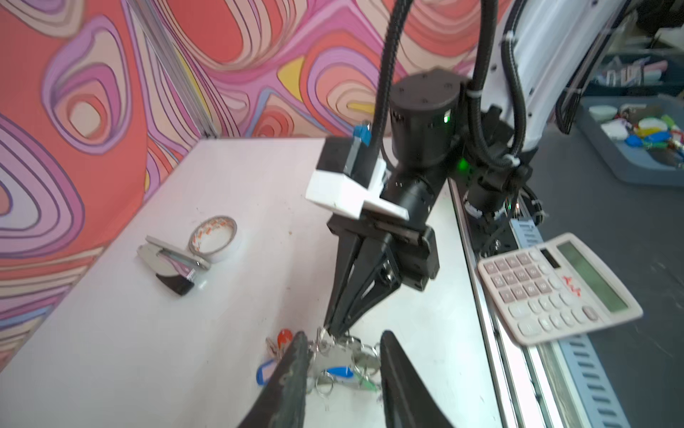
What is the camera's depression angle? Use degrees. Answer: 48
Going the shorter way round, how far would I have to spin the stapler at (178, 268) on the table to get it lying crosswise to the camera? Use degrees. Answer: 23
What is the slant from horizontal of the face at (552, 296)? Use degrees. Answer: 9
